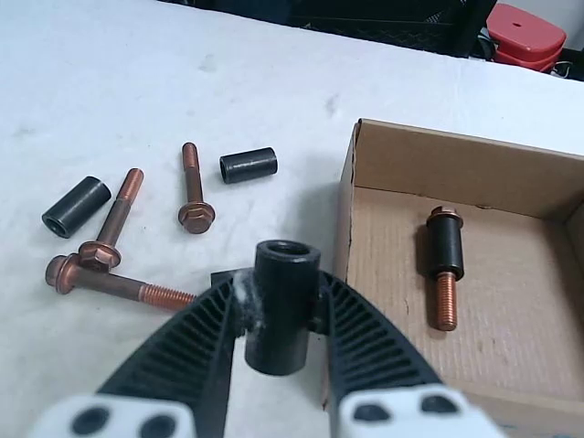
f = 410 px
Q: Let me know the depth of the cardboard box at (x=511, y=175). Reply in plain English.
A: The estimated depth of the cardboard box at (x=511, y=175) from the camera is 9.9 inches.
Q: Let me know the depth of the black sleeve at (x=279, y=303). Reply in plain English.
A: The estimated depth of the black sleeve at (x=279, y=303) from the camera is 4.6 inches.
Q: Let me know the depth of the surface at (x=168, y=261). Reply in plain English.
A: The estimated depth of the surface at (x=168, y=261) from the camera is 9.0 inches.
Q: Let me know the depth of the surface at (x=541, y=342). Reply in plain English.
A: The estimated depth of the surface at (x=541, y=342) from the camera is 8.6 inches.
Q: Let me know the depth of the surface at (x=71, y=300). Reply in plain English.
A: The estimated depth of the surface at (x=71, y=300) from the camera is 8.1 inches.
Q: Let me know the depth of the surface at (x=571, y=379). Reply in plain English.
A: The estimated depth of the surface at (x=571, y=379) from the camera is 8.2 inches.
